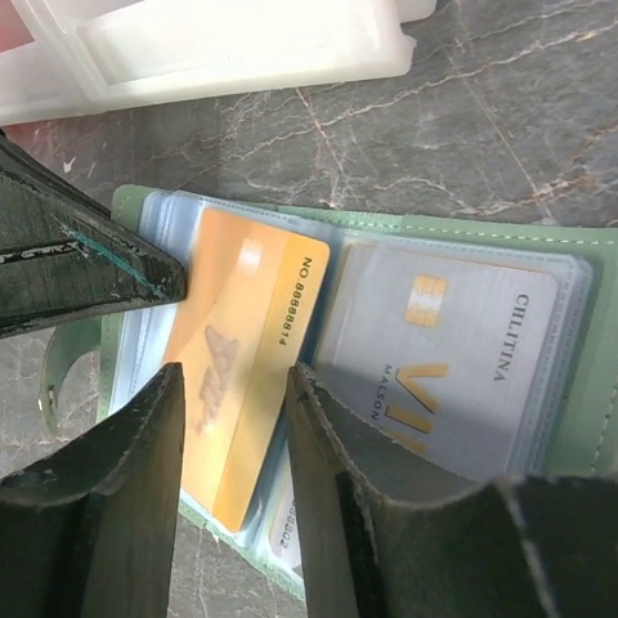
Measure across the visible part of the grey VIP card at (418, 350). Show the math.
True size ≈ 5.3 cm
Edges: (325, 324), (532, 382)
Apparent size = √((532 − 325)² + (382 − 324)²) = 215 px
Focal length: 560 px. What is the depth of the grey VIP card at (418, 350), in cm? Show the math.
Depth = focal length × true size / apparent size = 560 × 5.3 / 215 = 13.8 cm
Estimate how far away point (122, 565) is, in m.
0.072
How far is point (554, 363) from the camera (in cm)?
11.5
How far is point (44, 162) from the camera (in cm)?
28.6
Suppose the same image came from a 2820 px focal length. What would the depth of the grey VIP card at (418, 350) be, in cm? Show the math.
Depth = focal length × true size / apparent size = 2820 × 5.3 / 215 = 69.5 cm
